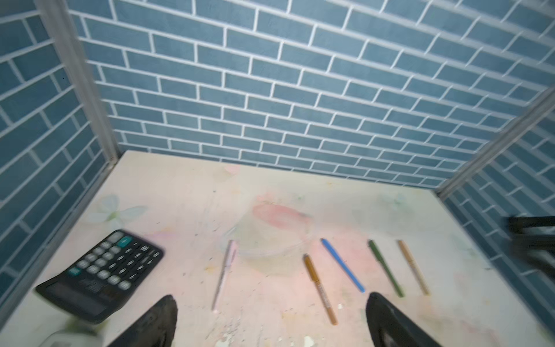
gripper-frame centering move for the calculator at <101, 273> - 0.293 m to the left / 0.188 m down.
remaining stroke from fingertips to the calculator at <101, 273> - 0.187 m.
